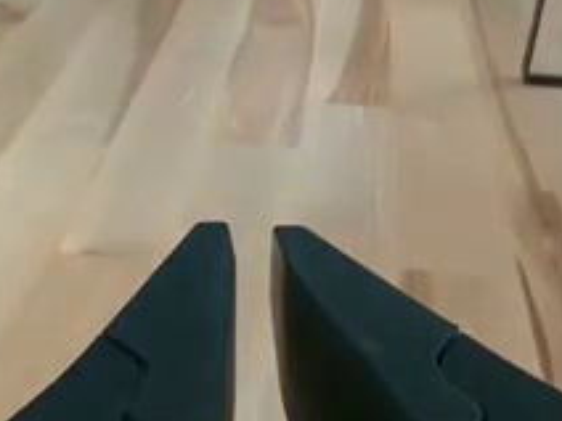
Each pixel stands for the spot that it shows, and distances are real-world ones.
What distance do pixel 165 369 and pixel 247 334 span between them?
236 mm

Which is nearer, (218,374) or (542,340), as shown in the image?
(218,374)

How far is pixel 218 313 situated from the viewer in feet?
0.27

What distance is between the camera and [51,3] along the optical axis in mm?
535

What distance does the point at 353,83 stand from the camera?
46.4 centimetres

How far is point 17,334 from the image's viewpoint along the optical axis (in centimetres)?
29.5

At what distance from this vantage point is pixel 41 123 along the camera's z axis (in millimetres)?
411

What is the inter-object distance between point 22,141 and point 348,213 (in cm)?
15.5

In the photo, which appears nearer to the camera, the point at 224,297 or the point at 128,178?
the point at 224,297

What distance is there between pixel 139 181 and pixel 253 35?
0.17 meters

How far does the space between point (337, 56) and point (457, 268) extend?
18.8 centimetres

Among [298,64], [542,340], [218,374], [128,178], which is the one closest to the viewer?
[218,374]

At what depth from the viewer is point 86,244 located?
0.34 m

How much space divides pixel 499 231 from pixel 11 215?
0.20m

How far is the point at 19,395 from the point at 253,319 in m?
0.08

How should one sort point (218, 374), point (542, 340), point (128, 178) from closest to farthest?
1. point (218, 374)
2. point (542, 340)
3. point (128, 178)

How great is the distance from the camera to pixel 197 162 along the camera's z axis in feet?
1.28

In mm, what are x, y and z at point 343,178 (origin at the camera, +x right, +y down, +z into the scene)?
(26, -15, 388)

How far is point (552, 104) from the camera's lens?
45.6cm

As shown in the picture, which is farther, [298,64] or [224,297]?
[298,64]

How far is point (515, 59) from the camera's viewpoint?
50.0cm

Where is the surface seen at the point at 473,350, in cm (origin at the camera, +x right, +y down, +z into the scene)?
(1.6, 1.2, 7.8)

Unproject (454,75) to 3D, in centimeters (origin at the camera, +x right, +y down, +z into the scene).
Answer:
(9.3, -7.5, 48.0)
